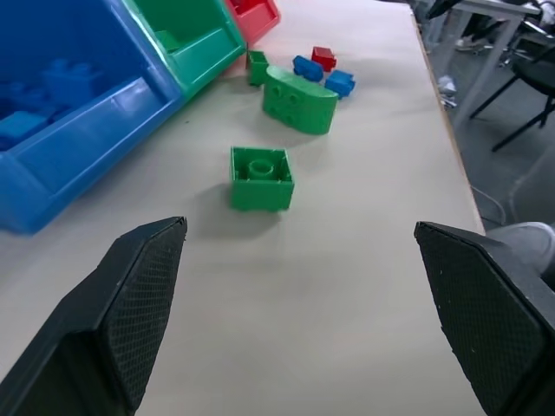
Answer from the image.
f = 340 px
the red brick at 324,58 ↔ the small green brick at 256,67 distance (centimetres): 8.9
nearest to cam (the small green brick at 256,67|the square green brick at 261,176): square green brick
the red brick at 324,58 depth (from camera) (centimetres): 34.1
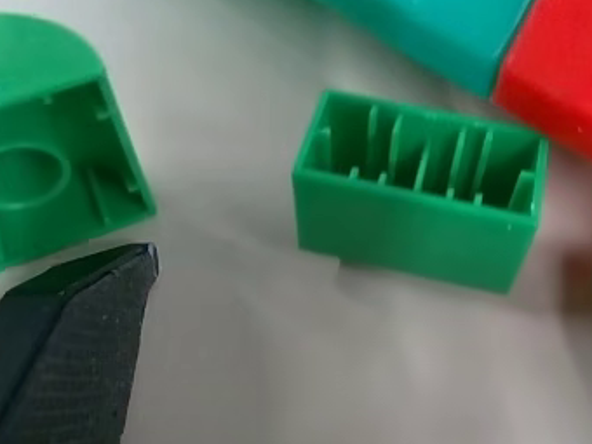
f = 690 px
pixel 202,79 ↔ the small brick at 420,190 distance (centimetres): 4.7
the small brick at 420,190 depth (from camera) (centimetres): 9.1
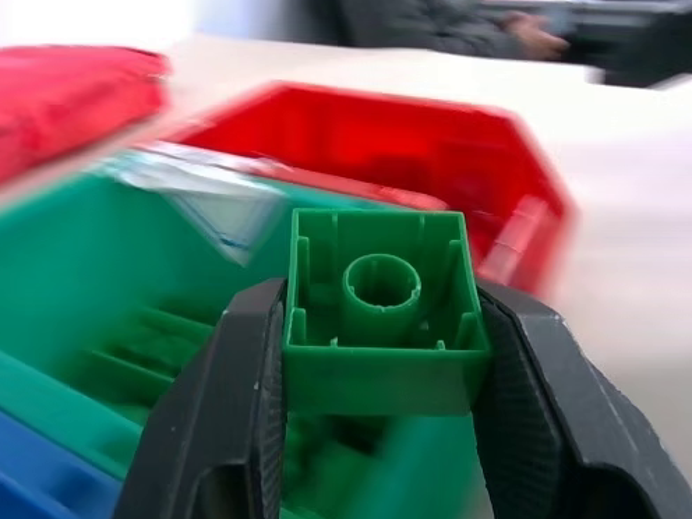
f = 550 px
pixel 95,202 ↔ the green block at 380,310 distance (centimetres): 16.3
the green block at 380,310 depth (from camera) (centimetres): 9.2
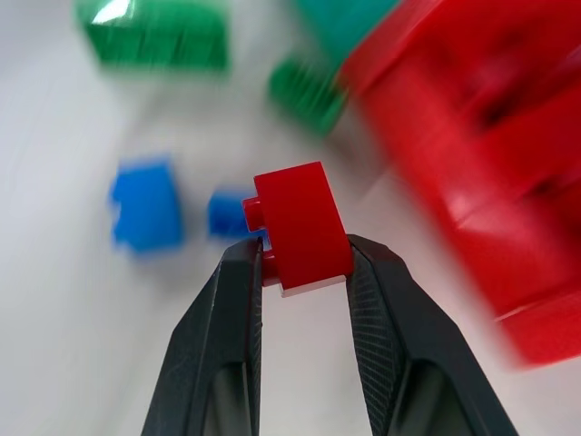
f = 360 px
pixel 130,78 ↔ the red block at 301,230 distance (centimetres): 13.8
the red block at 301,230 depth (from camera) (centimetres): 9.1
